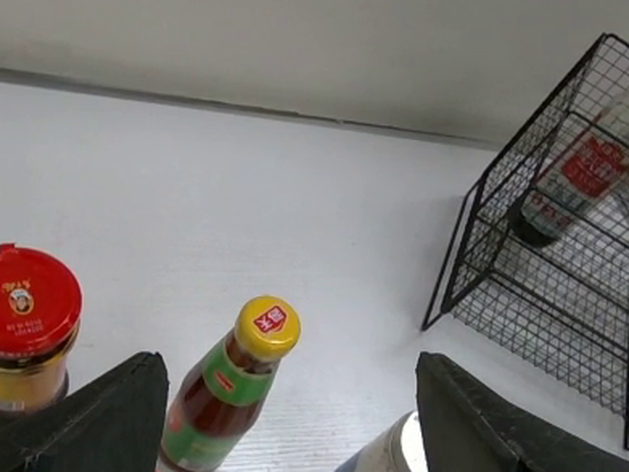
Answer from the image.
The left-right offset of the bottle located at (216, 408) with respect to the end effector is 51 millimetres left.
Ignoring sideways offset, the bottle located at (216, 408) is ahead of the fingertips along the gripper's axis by 99 millimetres.
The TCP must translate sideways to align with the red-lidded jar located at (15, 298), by 153 millimetres left.
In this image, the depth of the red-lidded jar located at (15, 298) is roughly 333 millimetres.
